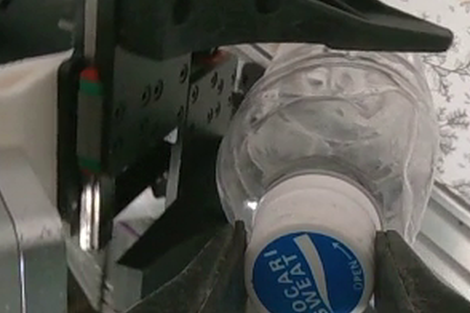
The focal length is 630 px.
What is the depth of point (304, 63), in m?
0.195
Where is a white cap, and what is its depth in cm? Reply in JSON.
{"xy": [309, 264], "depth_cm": 13.3}
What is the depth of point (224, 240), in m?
0.130
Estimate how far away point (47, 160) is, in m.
0.167
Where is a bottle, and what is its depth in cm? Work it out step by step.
Pixel: (330, 144)
Opposite edges: (218, 180), (427, 200)
Size in the image = sqrt((427 - 218)^2 + (200 - 180)^2) = 210 px
Real size: about 6.2 cm
Distance from the camera = focal length * real size / size in the image = 630 * 6.2 / 210 = 18.6 cm
